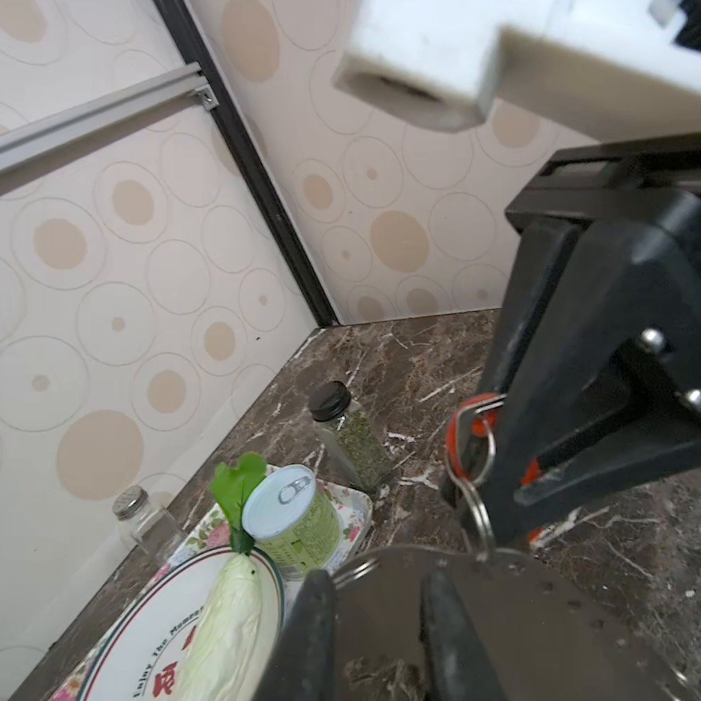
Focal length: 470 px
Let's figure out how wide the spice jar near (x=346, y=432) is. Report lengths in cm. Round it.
around 5 cm
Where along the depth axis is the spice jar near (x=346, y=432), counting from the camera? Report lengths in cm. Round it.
around 45 cm
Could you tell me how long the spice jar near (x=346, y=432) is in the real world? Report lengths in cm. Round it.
around 12 cm
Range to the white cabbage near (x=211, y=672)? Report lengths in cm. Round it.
around 34 cm
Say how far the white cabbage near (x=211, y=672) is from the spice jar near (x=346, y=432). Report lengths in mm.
around 202 mm
